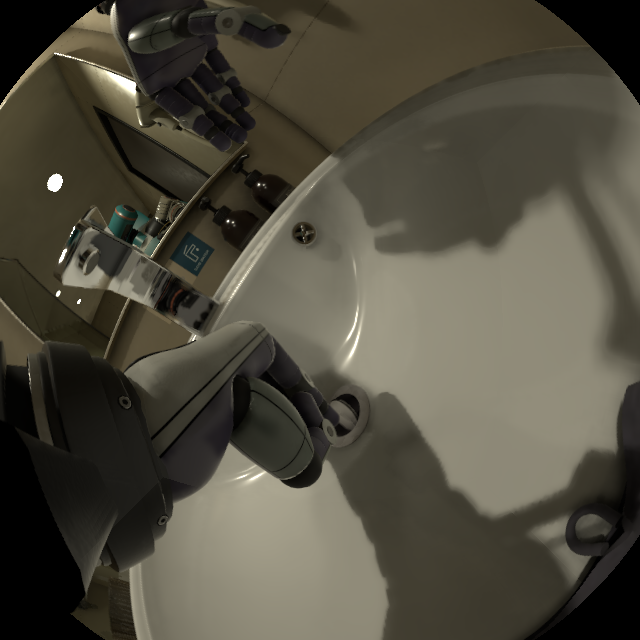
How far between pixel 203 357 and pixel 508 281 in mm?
163

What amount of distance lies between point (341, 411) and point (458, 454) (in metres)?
0.113

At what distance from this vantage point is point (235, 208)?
0.362 m

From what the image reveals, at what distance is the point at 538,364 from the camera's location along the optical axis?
0.263 ft

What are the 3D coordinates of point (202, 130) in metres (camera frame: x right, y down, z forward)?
(-0.093, -0.149, 0.123)

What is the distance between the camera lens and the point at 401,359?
183mm

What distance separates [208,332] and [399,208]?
0.712ft

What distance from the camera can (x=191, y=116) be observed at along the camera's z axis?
11.0cm

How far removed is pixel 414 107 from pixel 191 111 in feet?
0.543

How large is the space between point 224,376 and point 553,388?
14.4cm

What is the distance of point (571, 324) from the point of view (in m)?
0.064

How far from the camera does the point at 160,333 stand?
0.335m

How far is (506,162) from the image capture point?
8.2 centimetres

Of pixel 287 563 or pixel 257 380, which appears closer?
pixel 257 380

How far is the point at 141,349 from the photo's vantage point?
320 mm

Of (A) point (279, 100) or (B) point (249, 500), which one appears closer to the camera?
(B) point (249, 500)

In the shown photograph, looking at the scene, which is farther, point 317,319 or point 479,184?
point 317,319

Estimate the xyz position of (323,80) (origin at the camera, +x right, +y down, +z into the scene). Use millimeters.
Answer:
(6, -407, 244)

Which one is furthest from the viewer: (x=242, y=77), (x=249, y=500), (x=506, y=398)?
(x=242, y=77)

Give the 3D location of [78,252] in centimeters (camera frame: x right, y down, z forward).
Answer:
(-16.3, -4.6, 9.1)

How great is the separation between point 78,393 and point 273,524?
8.71 inches

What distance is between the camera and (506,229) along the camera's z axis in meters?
0.104

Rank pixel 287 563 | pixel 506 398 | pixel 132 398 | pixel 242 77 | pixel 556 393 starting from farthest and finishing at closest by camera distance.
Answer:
pixel 242 77, pixel 287 563, pixel 506 398, pixel 556 393, pixel 132 398
